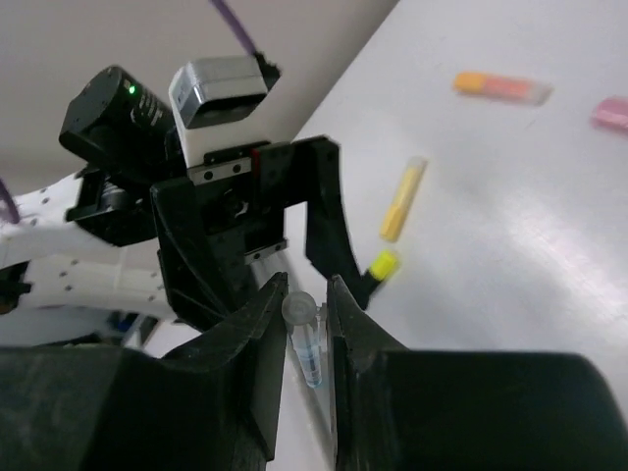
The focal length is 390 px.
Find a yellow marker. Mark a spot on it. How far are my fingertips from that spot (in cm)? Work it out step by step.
Where the fingertips would meet: pixel (307, 282), depth: about 14.9 cm
Yellow marker: pixel (393, 223), depth: about 50.8 cm
Ahead = object depth - fingertip depth = 50.8 - 14.9 = 35.9 cm
Right of the fingertips: about 10.0 cm
Down from the fingertips: about -3.2 cm
Straight-line distance = sqrt(ahead^2 + right^2 + down^2) = sqrt(35.9^2 + 10.0^2 + (-3.2)^2) = 37.4 cm
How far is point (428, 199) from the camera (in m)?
0.494
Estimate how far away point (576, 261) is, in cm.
35.5
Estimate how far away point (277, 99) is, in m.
0.746
